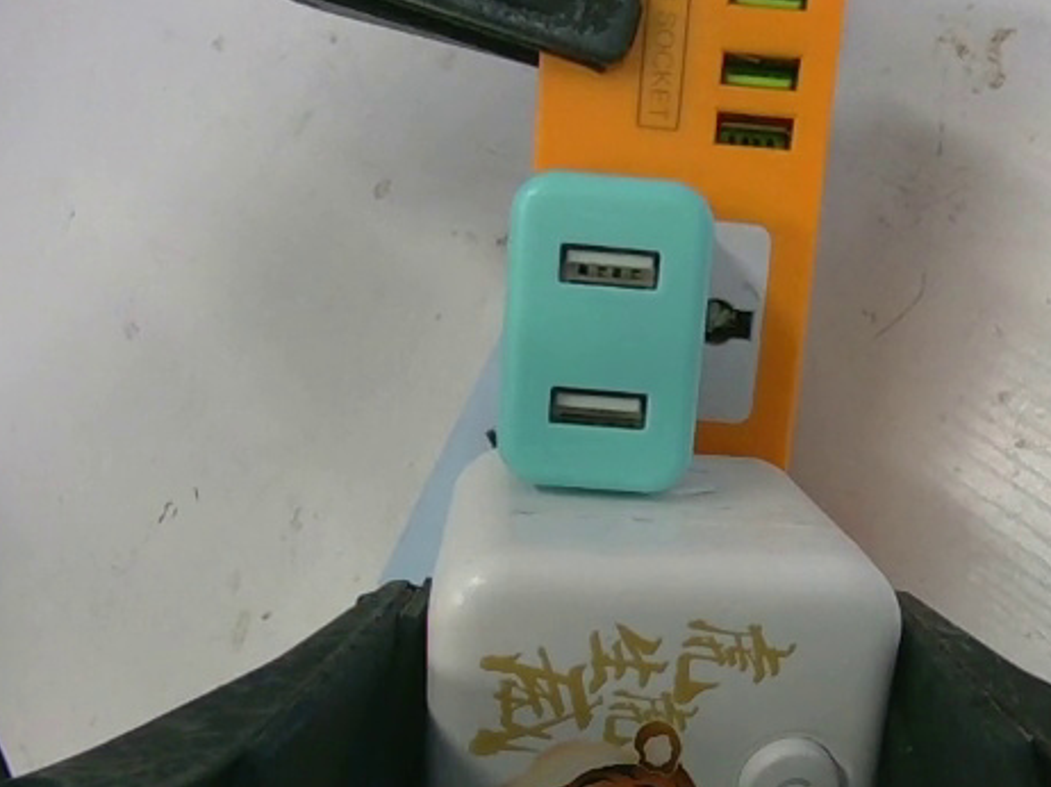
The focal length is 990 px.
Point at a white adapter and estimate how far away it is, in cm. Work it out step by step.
Pixel: (665, 628)
Edges: (429, 709), (881, 718)
Apparent span = sqrt((881 - 429)^2 + (718 - 709)^2) = 452 px
Real span: about 5.3 cm
Depth = focal length * real span / apparent span = 990 * 5.3 / 452 = 11.6 cm
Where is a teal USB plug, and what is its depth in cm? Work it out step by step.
Pixel: (613, 235)
Edges: (592, 487), (615, 178)
Apparent span = sqrt((615 - 592)^2 + (487 - 178)^2) = 310 px
Real span: about 4.0 cm
Depth = focal length * real span / apparent span = 990 * 4.0 / 310 = 12.8 cm
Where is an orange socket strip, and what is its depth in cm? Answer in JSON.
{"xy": [631, 121], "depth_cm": 16.2}
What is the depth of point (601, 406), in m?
0.129
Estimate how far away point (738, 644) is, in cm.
11.3
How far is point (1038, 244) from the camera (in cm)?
20.6
